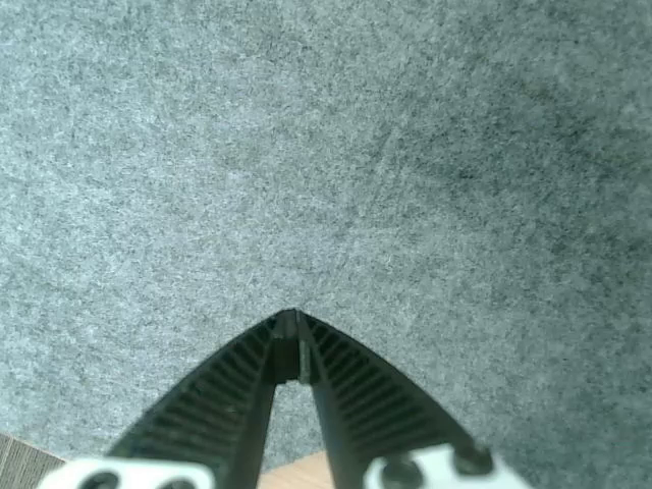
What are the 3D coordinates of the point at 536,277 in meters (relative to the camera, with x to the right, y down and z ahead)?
(0.106, 0.016, 0.231)

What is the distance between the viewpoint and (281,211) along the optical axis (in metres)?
0.228

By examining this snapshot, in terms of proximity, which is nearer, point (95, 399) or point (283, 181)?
point (283, 181)

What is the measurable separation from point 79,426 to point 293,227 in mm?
170

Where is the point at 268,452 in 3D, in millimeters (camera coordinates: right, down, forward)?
(-31, 115, 257)

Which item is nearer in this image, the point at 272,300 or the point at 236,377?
the point at 236,377

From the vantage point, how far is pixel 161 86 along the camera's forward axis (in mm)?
217

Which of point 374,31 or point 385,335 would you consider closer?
point 374,31

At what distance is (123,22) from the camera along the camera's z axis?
211 mm

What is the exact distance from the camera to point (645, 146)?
0.213 meters

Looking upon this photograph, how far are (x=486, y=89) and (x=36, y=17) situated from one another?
0.210 metres

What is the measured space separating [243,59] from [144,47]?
4.7cm

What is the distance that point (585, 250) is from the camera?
8.93 inches

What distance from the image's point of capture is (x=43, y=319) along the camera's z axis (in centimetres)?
24.8

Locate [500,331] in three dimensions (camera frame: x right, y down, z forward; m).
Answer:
(0.091, 0.044, 0.238)

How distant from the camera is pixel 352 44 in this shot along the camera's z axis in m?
0.208

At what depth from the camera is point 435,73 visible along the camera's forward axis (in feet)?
0.687

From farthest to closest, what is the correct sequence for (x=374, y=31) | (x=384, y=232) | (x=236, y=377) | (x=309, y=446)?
(x=309, y=446) > (x=384, y=232) > (x=374, y=31) > (x=236, y=377)

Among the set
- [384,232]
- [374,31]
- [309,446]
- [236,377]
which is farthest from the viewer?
[309,446]

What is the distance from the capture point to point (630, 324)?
235mm

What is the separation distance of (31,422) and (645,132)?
35.4 cm

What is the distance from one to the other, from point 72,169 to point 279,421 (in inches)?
6.64

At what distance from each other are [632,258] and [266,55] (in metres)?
0.202
